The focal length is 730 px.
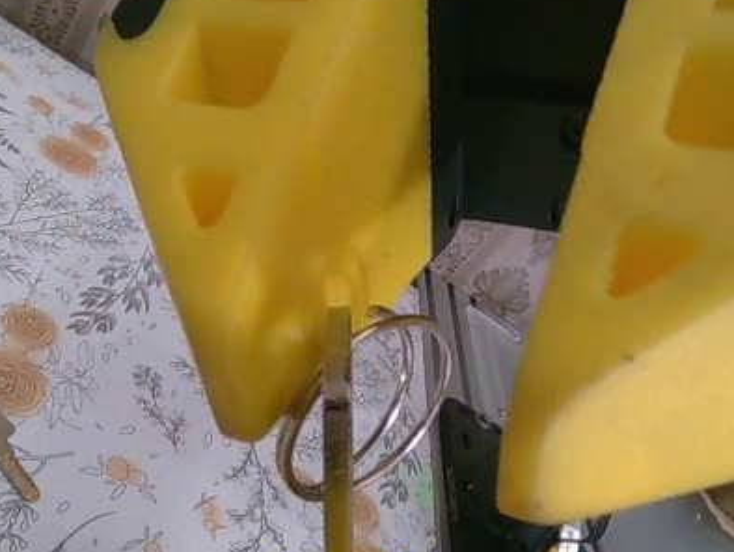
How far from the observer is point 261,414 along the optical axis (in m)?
0.063

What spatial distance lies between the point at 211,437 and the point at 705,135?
34.5cm

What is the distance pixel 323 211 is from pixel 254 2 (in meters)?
0.022

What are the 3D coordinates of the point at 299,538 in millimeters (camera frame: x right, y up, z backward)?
(-34, -133, -357)

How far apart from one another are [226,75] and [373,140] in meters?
0.017

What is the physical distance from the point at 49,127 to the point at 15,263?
0.158m

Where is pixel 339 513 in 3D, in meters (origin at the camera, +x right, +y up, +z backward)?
(-0.003, -0.022, -0.066)

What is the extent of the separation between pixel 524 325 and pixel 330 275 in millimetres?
721

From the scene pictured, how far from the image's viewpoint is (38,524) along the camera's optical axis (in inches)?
10.82

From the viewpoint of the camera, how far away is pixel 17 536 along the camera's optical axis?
266mm

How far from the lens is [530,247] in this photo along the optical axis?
72.6 cm

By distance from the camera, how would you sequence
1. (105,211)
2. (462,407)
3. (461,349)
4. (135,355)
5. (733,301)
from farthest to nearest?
(461,349)
(462,407)
(105,211)
(135,355)
(733,301)

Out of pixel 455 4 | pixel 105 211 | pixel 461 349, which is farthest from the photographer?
pixel 461 349

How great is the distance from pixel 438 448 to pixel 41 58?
42.8cm

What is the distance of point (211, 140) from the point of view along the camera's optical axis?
0.062 metres

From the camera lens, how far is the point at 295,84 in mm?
64

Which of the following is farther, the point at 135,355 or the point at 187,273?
the point at 135,355

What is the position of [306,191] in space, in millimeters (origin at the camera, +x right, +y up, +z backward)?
(-5, 7, -64)

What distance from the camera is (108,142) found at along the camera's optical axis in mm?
535

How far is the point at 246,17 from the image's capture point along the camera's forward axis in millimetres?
70

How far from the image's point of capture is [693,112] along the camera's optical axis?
0.190 ft

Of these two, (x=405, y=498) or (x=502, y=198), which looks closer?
(x=502, y=198)

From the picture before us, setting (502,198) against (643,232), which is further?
(502,198)
